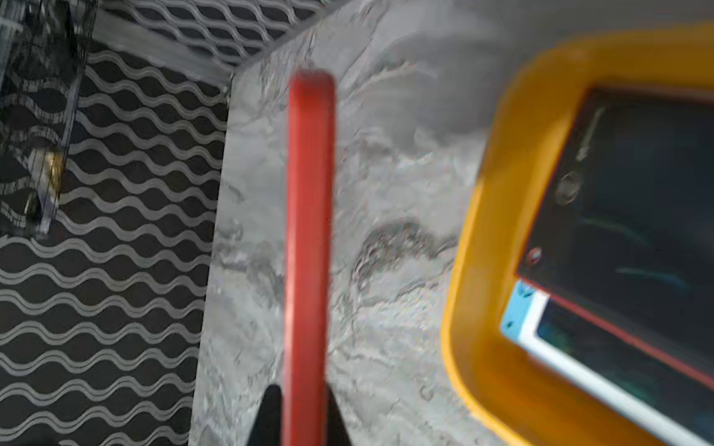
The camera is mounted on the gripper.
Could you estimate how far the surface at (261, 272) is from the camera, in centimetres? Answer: Roughly 64.0 cm.
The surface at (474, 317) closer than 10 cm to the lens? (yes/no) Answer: no
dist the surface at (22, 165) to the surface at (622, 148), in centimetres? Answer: I'd say 74.6 cm.
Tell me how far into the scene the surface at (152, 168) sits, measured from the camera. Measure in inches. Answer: Roughly 29.4 in from the viewpoint.
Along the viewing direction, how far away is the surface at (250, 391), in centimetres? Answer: The depth is 61.4 cm.
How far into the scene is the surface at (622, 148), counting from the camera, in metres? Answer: About 0.306 m from the camera.
